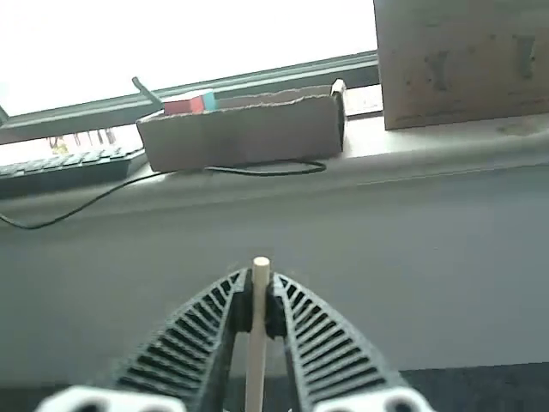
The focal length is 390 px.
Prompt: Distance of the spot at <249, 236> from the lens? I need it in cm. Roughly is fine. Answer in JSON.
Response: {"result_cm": 40}

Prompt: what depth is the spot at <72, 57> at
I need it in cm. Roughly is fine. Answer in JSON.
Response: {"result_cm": 70}

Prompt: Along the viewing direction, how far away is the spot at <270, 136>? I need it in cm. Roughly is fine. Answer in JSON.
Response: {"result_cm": 33}

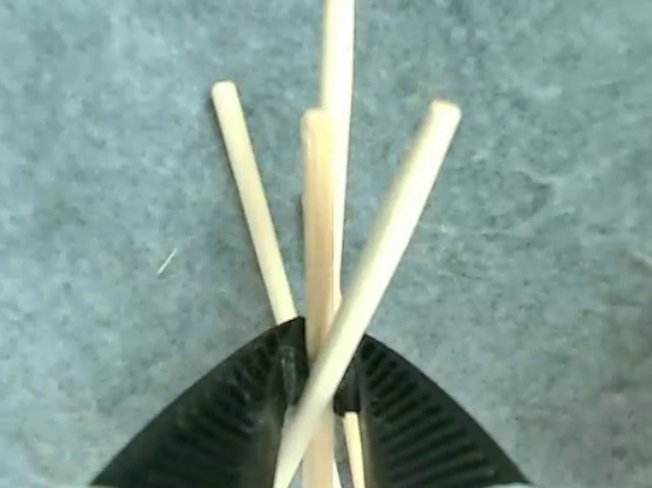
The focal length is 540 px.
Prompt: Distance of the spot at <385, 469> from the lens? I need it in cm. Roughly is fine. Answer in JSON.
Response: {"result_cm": 8}

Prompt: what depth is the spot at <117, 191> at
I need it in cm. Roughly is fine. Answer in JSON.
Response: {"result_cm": 13}

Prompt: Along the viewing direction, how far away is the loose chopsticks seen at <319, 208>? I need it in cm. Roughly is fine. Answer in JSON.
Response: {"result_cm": 11}

